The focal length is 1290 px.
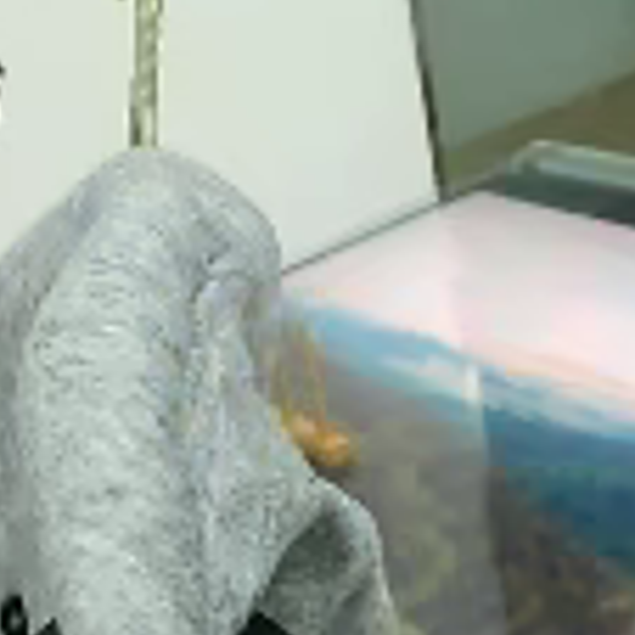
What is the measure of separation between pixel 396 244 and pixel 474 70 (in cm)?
104.2

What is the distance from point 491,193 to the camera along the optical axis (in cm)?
149.6

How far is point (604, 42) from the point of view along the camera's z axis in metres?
2.508

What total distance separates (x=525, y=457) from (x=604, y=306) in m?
0.261

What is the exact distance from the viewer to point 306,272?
1.367 metres

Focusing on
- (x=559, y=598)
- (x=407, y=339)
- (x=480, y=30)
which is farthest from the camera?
(x=480, y=30)

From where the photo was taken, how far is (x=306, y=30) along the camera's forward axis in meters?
1.354

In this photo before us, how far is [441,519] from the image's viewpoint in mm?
878

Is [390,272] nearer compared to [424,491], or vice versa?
[424,491]

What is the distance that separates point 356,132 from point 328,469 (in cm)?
55.7

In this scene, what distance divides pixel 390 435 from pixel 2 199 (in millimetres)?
427

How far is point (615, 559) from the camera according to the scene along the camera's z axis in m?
0.803

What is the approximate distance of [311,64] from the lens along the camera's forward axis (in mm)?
1369

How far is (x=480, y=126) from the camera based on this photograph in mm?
2412

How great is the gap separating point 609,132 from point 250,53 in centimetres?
140.2

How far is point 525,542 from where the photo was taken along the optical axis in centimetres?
83.6

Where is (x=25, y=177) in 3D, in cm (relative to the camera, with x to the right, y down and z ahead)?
(-26.6, -12.9, 117.0)

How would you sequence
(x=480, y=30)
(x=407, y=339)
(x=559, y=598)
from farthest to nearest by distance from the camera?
(x=480, y=30)
(x=407, y=339)
(x=559, y=598)

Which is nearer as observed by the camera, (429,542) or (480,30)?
(429,542)

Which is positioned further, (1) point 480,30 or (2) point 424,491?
(1) point 480,30

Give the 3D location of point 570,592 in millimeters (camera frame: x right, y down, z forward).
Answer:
(150, 164, 778)

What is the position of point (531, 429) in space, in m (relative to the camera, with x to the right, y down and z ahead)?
(0.156, 0.084, 0.973)

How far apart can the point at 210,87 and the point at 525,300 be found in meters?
0.381
